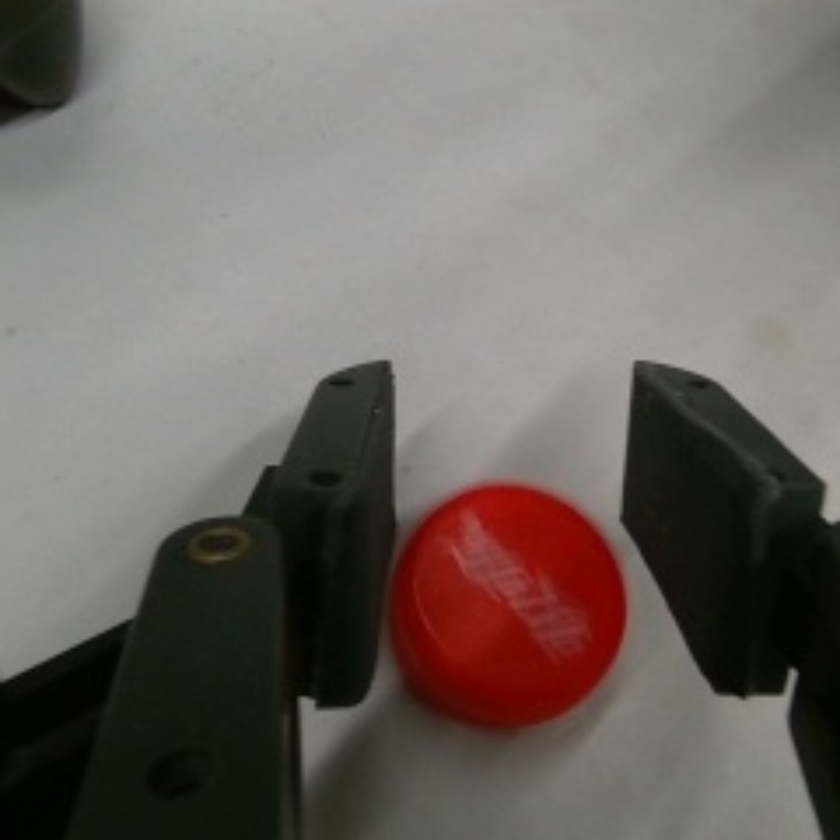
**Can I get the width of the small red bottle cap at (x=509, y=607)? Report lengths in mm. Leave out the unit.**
26

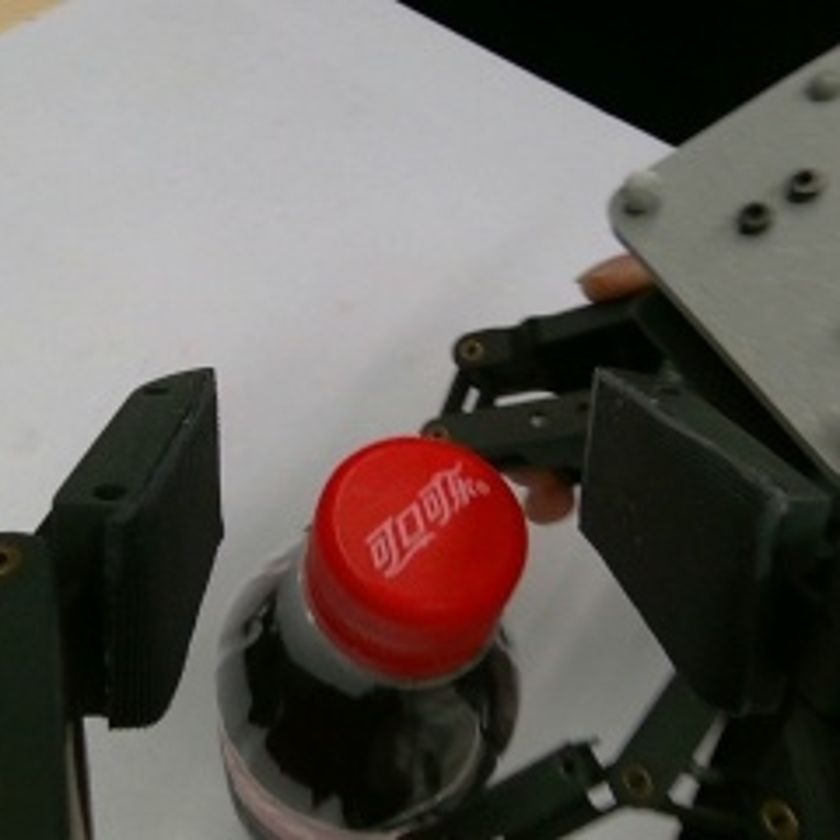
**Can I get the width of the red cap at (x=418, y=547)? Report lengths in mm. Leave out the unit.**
30

